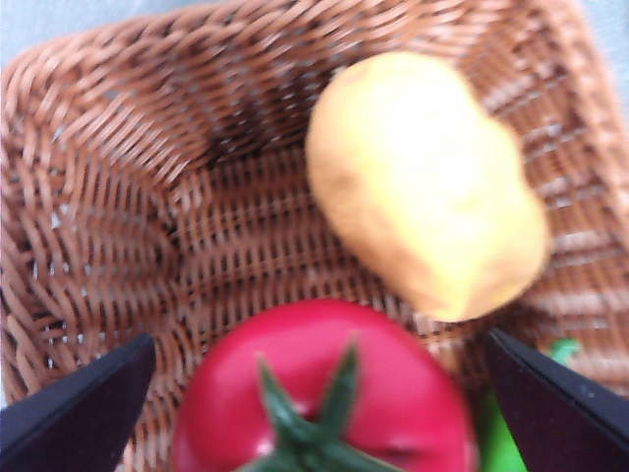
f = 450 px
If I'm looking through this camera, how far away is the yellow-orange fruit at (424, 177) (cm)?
13.3

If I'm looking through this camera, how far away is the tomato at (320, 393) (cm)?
11.4

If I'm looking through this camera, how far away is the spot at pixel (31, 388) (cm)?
13.0

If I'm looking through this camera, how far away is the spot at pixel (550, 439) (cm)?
9.3

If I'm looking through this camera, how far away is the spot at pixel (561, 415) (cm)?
8.8

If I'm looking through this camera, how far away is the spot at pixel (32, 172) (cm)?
14.6

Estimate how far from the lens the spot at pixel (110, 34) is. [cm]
14.8

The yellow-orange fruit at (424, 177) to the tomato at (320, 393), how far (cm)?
6.8

